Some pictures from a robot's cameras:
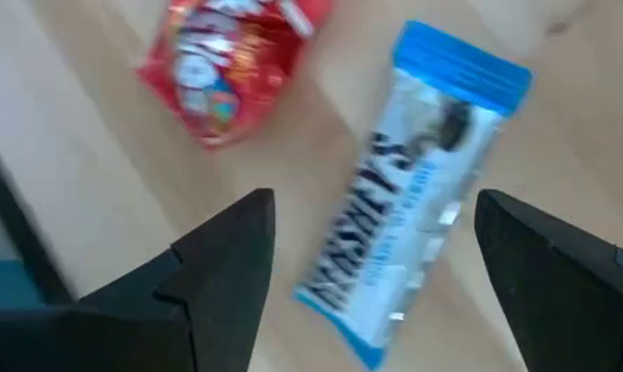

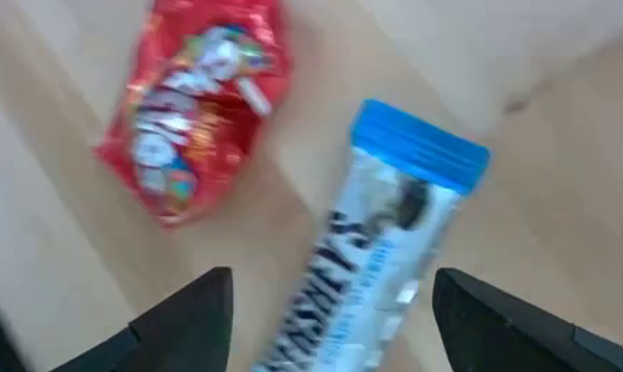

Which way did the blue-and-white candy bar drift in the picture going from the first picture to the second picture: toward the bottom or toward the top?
toward the bottom
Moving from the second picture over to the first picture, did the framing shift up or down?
down
